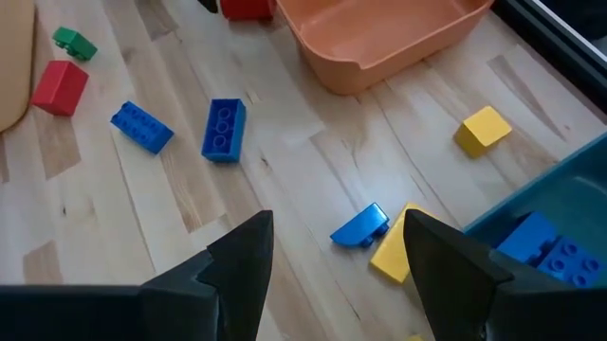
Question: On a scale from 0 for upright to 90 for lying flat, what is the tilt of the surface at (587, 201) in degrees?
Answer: 87

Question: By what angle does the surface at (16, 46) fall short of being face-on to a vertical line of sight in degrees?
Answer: 82

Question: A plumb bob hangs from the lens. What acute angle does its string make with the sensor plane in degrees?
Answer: 69

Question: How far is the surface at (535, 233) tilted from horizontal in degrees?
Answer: 1

